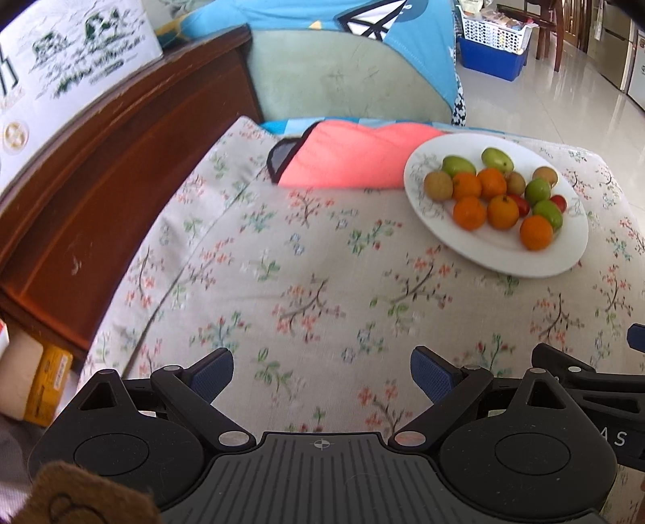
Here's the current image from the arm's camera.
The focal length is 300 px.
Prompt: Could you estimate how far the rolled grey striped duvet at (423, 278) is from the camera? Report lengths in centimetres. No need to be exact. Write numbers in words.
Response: not in this picture

Prompt: Where in the image can you see a pink cloth?
Response: (355, 161)

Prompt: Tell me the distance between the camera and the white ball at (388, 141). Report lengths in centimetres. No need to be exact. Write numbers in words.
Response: not found

Prompt: Give the pixel coordinates of the plate.
Response: (484, 258)

Prompt: Pick the nearer of the point at (454, 71) and the point at (283, 108).
Response: the point at (454, 71)

